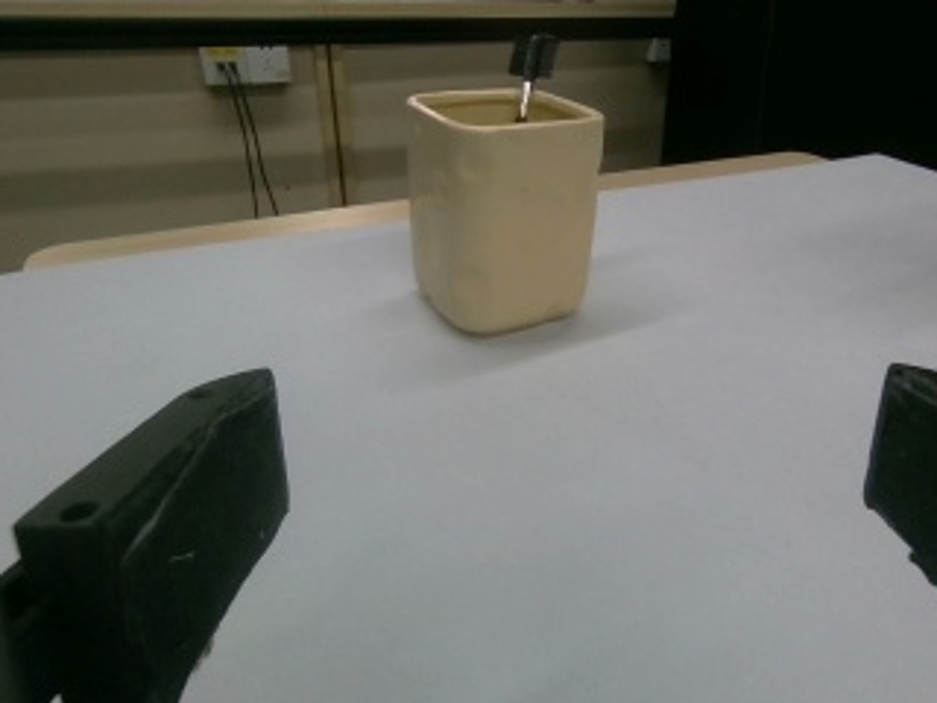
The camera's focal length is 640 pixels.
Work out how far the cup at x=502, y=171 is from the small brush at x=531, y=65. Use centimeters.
9.8 centimeters.
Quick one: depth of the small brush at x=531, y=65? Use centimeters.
34.6 centimeters.
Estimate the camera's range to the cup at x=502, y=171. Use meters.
0.284 meters.
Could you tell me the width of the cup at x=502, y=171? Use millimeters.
94 millimeters.
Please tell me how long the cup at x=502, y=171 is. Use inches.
5.3 inches.
